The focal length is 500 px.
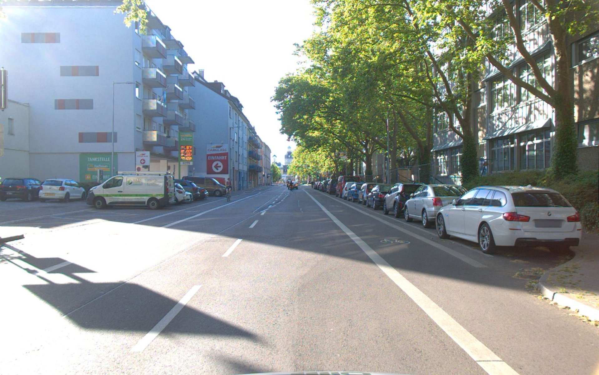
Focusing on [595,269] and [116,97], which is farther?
[116,97]

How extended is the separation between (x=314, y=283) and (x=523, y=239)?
4.94 meters

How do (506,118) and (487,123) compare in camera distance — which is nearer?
(506,118)

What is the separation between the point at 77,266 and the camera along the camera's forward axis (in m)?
9.68

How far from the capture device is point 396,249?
11.8 meters

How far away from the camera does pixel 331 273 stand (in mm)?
8681

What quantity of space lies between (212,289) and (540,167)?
64.3 feet

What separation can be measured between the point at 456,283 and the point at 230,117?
224 feet

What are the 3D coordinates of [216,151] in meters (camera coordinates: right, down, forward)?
(-12.28, -4.38, 70.82)

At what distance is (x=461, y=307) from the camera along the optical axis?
20.9ft

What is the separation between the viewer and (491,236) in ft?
37.0

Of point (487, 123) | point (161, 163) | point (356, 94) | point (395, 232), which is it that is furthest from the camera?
point (161, 163)

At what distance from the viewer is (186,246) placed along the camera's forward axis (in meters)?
12.2

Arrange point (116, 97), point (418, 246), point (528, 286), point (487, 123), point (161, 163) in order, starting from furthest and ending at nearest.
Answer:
point (161, 163) > point (116, 97) > point (487, 123) > point (418, 246) > point (528, 286)

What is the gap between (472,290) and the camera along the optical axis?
24.8 ft

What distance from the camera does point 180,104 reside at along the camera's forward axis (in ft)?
205

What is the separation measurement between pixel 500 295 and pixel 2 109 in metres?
16.2

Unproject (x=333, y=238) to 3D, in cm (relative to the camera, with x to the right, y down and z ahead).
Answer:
(81, 140, 1378)

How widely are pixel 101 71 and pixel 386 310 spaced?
4458cm

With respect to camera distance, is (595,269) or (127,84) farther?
(127,84)

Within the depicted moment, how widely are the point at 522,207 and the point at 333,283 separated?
194 inches

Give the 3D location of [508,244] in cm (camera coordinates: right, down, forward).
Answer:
(442, 124, 1088)

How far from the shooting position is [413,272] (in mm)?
8888
